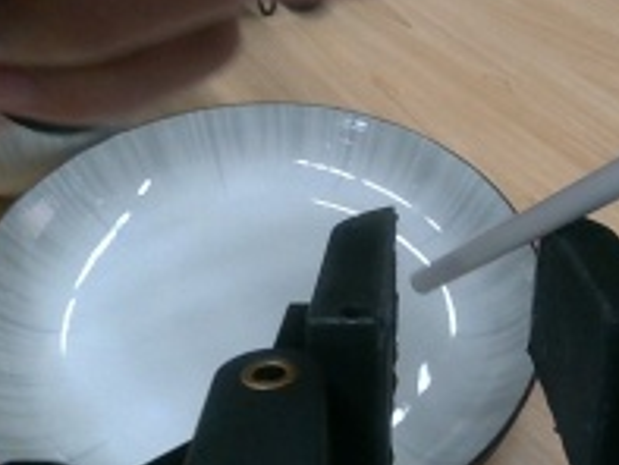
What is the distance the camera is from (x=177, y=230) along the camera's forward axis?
0.880ft

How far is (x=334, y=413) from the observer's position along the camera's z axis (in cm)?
9.4

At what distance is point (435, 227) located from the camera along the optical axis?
0.842 ft

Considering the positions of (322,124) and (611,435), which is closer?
(611,435)

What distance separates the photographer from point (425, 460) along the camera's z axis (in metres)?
0.186

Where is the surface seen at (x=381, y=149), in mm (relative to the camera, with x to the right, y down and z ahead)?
(30, -33, 273)

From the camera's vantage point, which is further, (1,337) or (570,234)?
(1,337)

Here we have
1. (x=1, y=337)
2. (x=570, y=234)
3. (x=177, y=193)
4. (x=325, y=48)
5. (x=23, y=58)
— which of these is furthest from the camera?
(x=325, y=48)

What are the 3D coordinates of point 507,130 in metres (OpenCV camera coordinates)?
(0.101, -0.052, 0.337)

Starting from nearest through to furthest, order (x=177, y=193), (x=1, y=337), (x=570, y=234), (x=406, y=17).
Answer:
(x=570, y=234) < (x=1, y=337) < (x=177, y=193) < (x=406, y=17)

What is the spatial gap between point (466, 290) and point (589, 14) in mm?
285

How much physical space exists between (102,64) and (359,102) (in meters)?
0.276

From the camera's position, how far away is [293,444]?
7.6 centimetres

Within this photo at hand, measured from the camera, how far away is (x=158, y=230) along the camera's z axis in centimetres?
26.7

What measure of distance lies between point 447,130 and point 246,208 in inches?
4.69

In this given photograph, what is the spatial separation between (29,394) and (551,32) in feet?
1.151

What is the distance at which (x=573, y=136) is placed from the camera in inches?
13.16

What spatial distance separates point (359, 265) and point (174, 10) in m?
0.047

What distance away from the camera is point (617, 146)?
0.328 metres

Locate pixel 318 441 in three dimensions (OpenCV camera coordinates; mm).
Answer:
(1, 23, 76)

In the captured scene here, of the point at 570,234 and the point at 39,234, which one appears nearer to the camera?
the point at 570,234

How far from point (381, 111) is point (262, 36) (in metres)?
0.098

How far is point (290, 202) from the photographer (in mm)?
278
